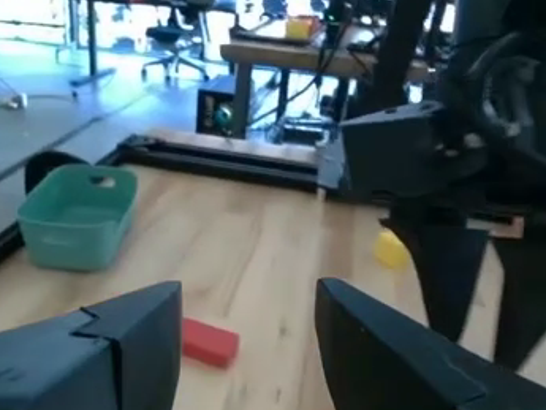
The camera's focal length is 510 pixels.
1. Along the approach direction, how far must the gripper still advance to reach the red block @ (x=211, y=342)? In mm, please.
270 mm
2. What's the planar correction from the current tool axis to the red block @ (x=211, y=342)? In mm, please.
left 2 mm; down 192 mm
